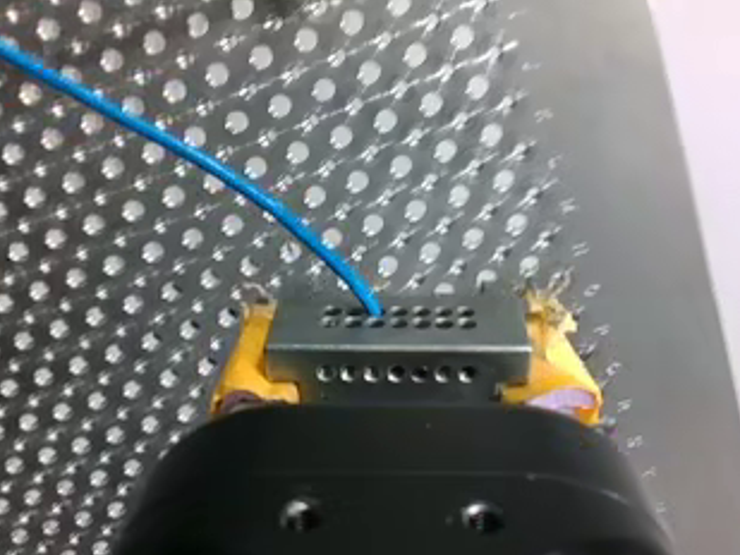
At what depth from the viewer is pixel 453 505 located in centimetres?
7.7

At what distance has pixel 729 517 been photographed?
35.1cm

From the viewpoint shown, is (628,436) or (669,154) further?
(628,436)

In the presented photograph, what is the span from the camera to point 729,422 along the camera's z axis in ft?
1.097

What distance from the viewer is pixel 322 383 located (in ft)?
0.423

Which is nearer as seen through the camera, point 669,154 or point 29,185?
point 669,154

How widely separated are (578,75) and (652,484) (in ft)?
0.661

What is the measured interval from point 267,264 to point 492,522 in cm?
26.3

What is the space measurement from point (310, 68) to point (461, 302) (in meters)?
0.193

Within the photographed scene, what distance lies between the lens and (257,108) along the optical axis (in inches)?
12.11

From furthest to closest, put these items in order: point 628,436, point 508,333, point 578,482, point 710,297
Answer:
1. point 628,436
2. point 710,297
3. point 508,333
4. point 578,482

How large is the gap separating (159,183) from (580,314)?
0.651 ft

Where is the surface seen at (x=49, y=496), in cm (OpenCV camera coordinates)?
(-17.0, 11.6, 38.6)

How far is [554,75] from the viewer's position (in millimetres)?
290

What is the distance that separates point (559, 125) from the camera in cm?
29.7

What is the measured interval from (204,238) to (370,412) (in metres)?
0.252

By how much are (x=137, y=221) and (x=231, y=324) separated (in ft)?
0.207

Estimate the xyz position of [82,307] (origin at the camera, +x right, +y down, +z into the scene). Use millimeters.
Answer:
(-136, 14, 347)

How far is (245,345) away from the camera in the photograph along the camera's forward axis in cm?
13.5

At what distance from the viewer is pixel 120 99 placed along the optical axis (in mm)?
312

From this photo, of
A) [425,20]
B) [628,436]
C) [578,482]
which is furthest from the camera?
[628,436]

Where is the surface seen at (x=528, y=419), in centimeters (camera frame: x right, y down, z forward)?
(2.0, 1.8, 8.9)

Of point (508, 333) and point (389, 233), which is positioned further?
point (389, 233)
